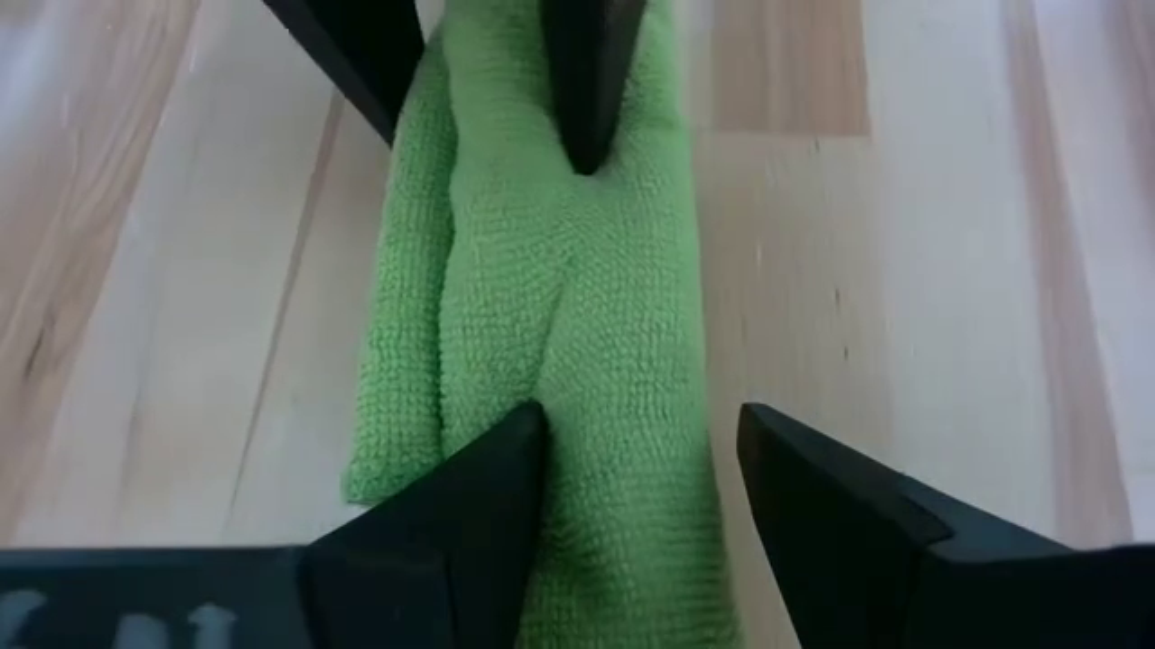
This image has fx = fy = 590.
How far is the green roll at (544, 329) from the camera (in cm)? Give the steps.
Actual size ≈ 6.1 cm
Endpoints: (364, 348), (701, 313)
Size in the image = √((701 − 364)² + (348 − 313)²) = 339 px
Depth = focal length × actual size / size in the image = 590 × 6.1 / 339 = 10.6 cm
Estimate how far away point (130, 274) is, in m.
0.124
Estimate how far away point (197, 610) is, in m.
0.036
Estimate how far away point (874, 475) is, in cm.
7.5
